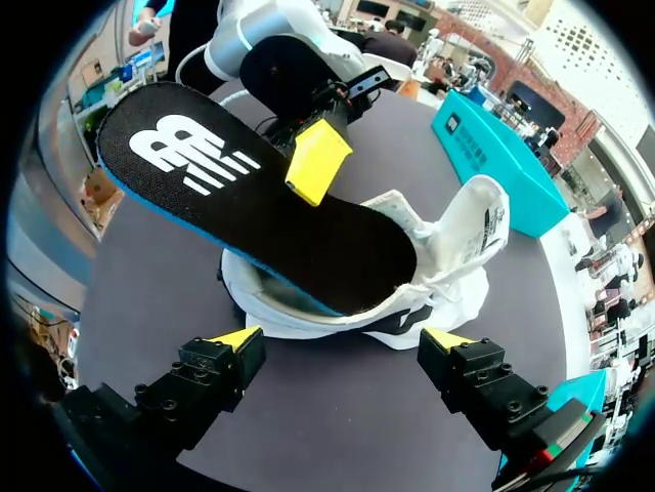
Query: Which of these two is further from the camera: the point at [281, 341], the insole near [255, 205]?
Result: The point at [281, 341]
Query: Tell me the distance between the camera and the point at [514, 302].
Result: ~29.2 cm
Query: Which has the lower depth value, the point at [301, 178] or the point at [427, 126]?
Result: The point at [301, 178]
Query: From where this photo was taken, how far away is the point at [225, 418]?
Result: ~13.8 cm
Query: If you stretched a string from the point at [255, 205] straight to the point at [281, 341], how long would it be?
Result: ~15.4 cm
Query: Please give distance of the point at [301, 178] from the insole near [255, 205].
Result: ~2.4 cm
